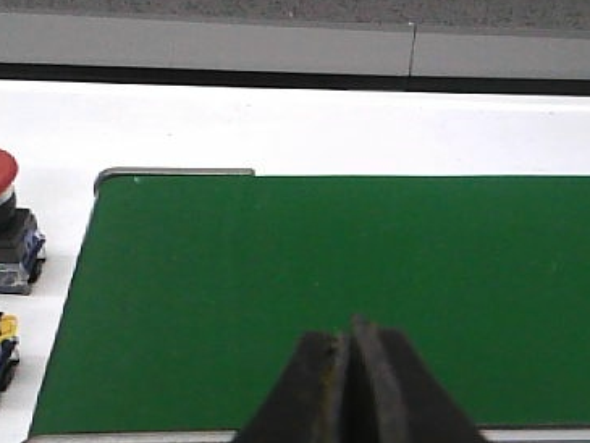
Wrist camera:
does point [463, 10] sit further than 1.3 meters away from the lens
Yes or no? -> no
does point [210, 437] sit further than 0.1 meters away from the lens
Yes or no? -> yes
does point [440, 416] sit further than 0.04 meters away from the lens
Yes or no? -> yes
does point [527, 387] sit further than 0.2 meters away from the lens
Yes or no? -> yes
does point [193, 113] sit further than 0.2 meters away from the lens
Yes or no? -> yes
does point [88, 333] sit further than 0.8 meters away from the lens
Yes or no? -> no
